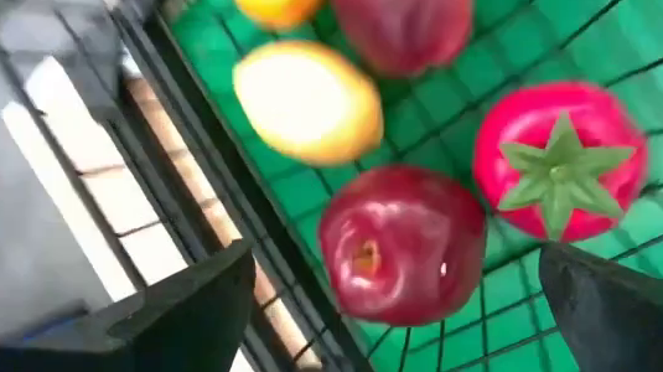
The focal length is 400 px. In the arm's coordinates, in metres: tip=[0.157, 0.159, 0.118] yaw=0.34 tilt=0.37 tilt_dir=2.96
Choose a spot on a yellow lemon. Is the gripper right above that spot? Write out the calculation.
Yellow lemon: pixel (309, 101)
Going straight down, the gripper lands at: (438, 205)
Error right in the image ~ -0.061 m
Error up in the image ~ 0.045 m
Image right, in the arm's axes = (cos(yaw), sin(yaw)) = (cos(0.34), sin(0.34)) = (0.943, 0.333)
Image up, in the arm's axes = (-sin(yaw), cos(yaw)) = (-0.333, 0.943)
Move = error right * image right + error up * image up = -0.061 * (0.943, 0.333) + 0.045 * (-0.333, 0.943) = (-0.073, 0.022) m
New position = tip + move = (0.157, 0.159) + (-0.073, 0.022) = (0.084, 0.181) m
Length of the move = sqrt((-0.073)**2 + 0.022**2) = 0.076 m
Lined up (within 0.02 m)? 0.076 >= 0.02, so no
